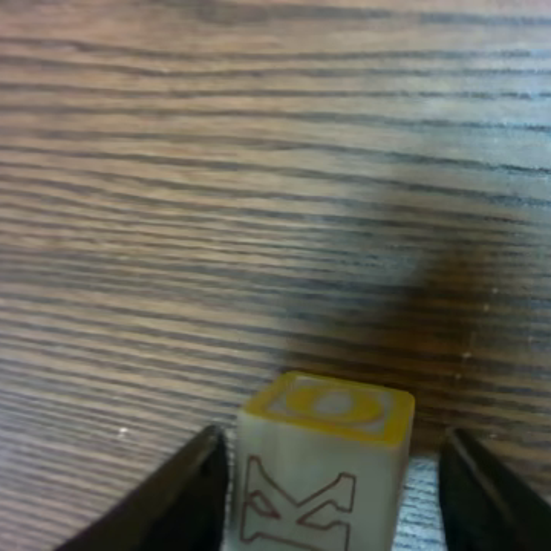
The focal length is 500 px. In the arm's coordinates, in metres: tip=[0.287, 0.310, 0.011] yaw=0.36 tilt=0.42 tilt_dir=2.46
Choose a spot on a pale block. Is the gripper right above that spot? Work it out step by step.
Pale block: pixel (323, 427)
Going straight down, the gripper lands at: (329, 456)
Gap right in the image ≈ 0.000 m
Gap up in the image ≈ 0.009 m
Image right, in the arm's axes = (cos(yaw), sin(yaw)) = (cos(0.36), sin(0.36)) = (0.936, 0.352)
Image up, in the arm's axes = (-sin(yaw), cos(yaw)) = (-0.352, 0.936)
Move = gap right × image right + gap up × image up = 0.000 × (0.936, 0.352) + 0.009 × (-0.352, 0.936) = (-0.003, 0.008) m
Goal = tip + move = (0.287, 0.310) + (-0.003, 0.008) = (0.284, 0.318) m
Length of the move = √((-0.003)² + 0.008²) = 0.009 m
Lined up (within 0.02 m)? 0.009 < 0.02, so yes
